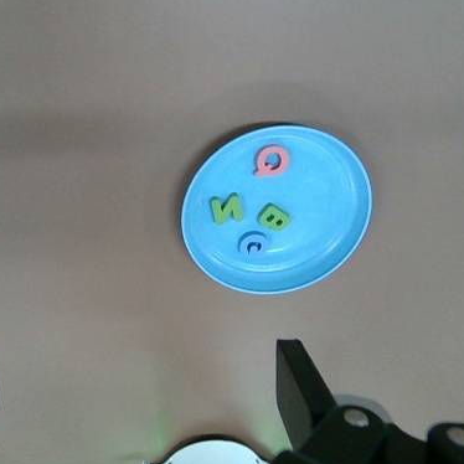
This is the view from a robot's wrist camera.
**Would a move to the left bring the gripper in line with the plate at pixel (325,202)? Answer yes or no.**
no

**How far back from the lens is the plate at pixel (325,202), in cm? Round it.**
52 cm

